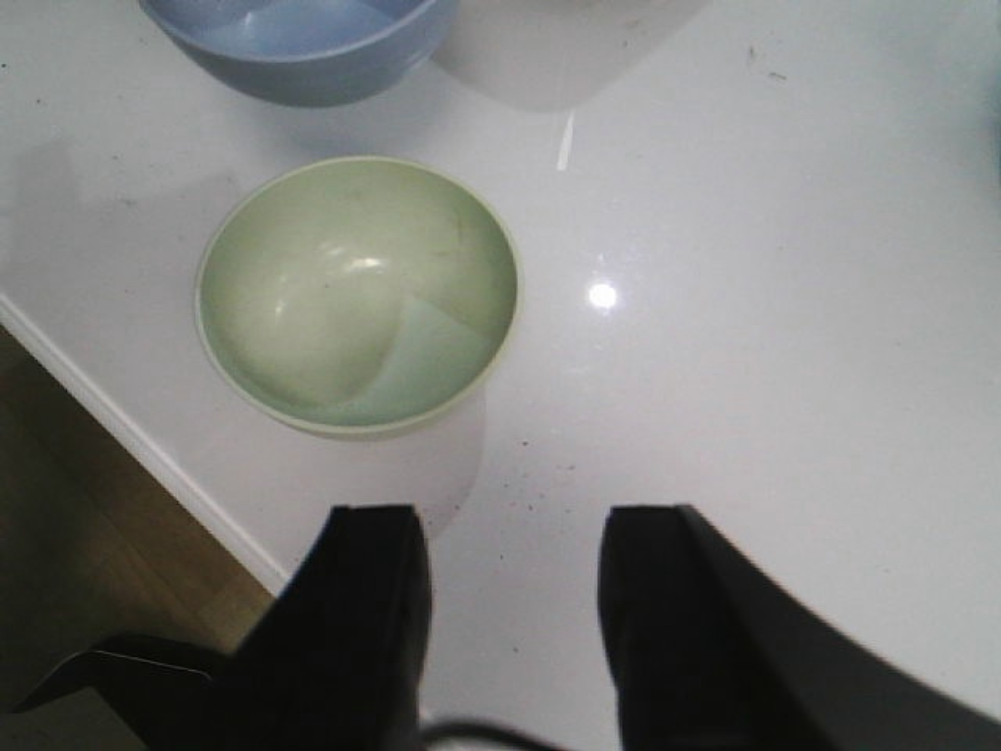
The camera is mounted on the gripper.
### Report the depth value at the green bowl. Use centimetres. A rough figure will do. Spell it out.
thirty-seven centimetres

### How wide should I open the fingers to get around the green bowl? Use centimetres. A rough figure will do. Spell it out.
thirteen centimetres

